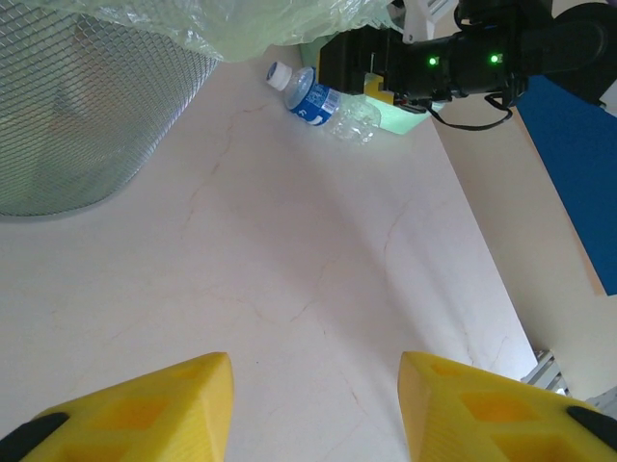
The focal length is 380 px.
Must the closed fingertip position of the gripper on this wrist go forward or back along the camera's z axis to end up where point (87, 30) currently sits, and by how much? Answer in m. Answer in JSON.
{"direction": "forward", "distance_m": 0.039}

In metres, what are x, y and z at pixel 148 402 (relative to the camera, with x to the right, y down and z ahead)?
(-0.030, 0.033, 0.071)

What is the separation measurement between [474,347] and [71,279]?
0.54 meters

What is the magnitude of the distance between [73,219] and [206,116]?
18.4 cm

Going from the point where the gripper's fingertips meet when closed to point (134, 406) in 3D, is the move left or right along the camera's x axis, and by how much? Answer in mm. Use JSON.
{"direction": "left", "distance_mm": 35}

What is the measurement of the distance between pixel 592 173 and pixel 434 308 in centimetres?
37.7

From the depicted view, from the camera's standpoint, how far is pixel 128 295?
30.9 centimetres

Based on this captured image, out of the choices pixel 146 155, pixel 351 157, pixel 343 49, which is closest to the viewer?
pixel 146 155

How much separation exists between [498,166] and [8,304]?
78.1cm

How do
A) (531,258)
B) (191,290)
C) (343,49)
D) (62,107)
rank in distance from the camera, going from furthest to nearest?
(531,258) → (343,49) → (191,290) → (62,107)

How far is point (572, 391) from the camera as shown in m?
0.70

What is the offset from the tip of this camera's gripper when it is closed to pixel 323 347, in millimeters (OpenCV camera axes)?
(14, 91, 311)

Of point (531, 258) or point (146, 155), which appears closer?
point (146, 155)

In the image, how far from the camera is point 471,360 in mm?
555

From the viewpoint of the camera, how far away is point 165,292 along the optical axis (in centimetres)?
32.7

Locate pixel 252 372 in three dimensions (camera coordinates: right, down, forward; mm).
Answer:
(-52, 131, 347)

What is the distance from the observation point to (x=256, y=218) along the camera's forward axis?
0.41 metres

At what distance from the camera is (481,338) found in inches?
23.22

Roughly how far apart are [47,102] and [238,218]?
0.24m

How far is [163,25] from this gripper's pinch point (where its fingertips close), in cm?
12.6

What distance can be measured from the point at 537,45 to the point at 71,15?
1.034 ft

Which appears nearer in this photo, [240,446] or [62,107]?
[62,107]

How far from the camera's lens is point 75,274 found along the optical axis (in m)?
0.29

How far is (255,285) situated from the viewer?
1.257 ft

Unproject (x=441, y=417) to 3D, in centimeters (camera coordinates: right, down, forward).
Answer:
(2.3, 3.3, 6.5)

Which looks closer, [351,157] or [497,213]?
[351,157]

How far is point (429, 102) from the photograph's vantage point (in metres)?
0.43
